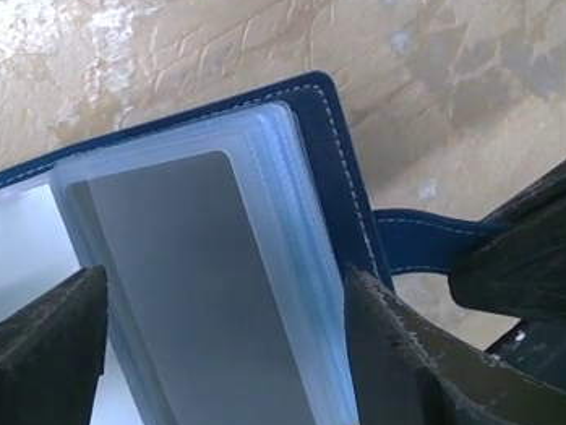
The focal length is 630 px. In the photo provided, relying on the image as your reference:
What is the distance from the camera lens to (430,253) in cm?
17.1

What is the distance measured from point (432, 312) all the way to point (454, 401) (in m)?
0.167

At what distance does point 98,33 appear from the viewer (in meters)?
0.177

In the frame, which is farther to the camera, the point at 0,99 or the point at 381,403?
the point at 0,99

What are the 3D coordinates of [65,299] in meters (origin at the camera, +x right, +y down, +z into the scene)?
(-0.041, 0.016, 0.120)

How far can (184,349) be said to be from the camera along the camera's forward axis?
0.582 feet

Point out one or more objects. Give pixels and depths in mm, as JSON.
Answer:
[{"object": "grey credit card", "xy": [192, 296], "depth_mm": 170}]

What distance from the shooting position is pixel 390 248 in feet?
0.576

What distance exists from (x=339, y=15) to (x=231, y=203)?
85 millimetres

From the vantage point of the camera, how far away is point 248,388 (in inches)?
6.91

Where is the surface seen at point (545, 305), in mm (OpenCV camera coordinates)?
(63, 22, 155)

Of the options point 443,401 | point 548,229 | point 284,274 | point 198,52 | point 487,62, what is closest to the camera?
point 443,401

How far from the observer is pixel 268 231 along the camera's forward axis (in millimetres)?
158

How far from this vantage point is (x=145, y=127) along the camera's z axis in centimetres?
17.9

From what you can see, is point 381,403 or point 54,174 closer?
point 381,403

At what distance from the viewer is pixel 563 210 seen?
135 millimetres

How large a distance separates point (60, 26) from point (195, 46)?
0.039m
